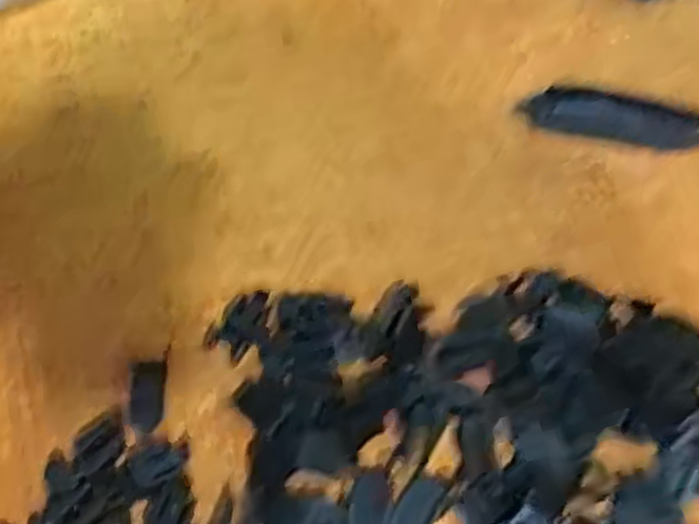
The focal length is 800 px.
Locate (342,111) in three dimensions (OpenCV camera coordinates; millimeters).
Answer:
(-3, -64, 338)

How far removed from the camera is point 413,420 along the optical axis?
269 mm

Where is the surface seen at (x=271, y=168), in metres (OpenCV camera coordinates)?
(-0.031, -0.038, 0.320)

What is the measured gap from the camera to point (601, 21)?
0.392 m

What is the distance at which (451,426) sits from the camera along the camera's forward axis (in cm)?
27.1

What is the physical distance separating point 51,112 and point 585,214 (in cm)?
22.0

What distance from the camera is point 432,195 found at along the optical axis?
1.061 ft

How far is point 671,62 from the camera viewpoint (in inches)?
15.10

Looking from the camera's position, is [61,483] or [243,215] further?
[243,215]

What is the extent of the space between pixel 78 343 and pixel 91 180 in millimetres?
68

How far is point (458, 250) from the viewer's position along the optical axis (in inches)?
12.26

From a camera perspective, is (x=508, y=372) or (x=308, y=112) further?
(x=308, y=112)

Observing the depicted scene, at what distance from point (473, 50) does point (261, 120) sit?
11.3 centimetres

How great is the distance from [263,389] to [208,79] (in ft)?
0.484

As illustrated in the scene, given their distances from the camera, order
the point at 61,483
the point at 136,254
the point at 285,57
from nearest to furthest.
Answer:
1. the point at 61,483
2. the point at 136,254
3. the point at 285,57

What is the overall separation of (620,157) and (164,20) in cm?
20.9

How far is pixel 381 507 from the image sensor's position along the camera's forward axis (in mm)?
254

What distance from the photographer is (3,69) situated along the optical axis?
0.323 m

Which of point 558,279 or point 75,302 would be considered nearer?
point 75,302

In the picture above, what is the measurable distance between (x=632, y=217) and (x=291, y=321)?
0.146 metres

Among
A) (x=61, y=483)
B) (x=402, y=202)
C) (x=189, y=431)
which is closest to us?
(x=61, y=483)

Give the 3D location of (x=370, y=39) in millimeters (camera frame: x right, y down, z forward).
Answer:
(10, -104, 370)

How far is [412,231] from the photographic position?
0.311m
